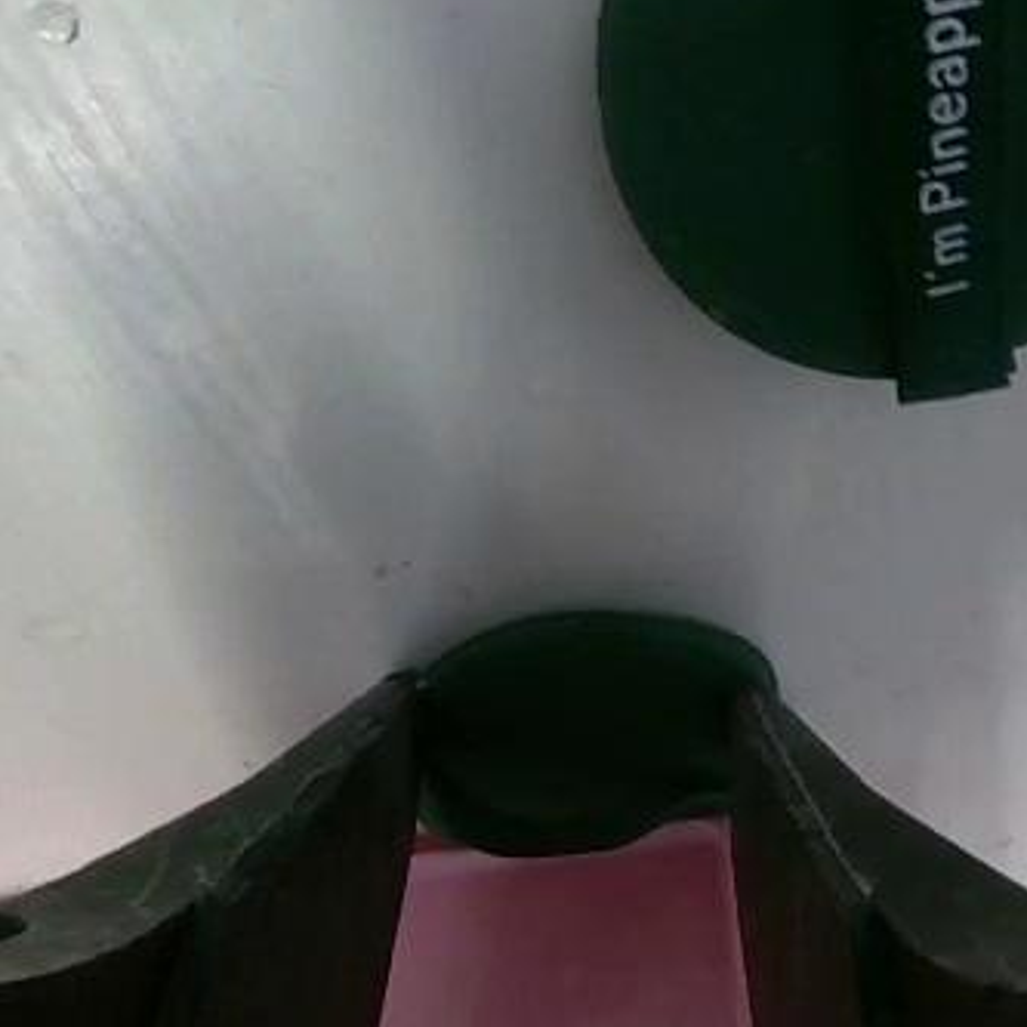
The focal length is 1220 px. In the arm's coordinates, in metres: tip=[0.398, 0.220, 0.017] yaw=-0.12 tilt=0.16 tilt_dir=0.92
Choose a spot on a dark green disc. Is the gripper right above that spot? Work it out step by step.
Dark green disc: pixel (584, 701)
Where the gripper would land: (568, 708)
Error right in the image ≈ 0.001 m
Error up in the image ≈ 0.005 m
Image right, in the arm's axes = (cos(yaw), sin(yaw)) = (cos(-0.12), sin(-0.12)) = (0.993, -0.120)
Image up, in the arm's axes = (-sin(yaw), cos(yaw)) = (0.120, 0.993)
Move = error right * image right + error up * image up = 0.001 * (0.993, -0.120) + 0.005 * (0.120, 0.993) = (0.002, 0.005) m
Goal = tip + move = (0.398, 0.220) + (0.002, 0.005) = (0.400, 0.225) m
Length of the move = sqrt(0.002^2 + 0.005^2) = 0.005 m
Lined up (within 0.02 m)? 0.005 < 0.02, so yes
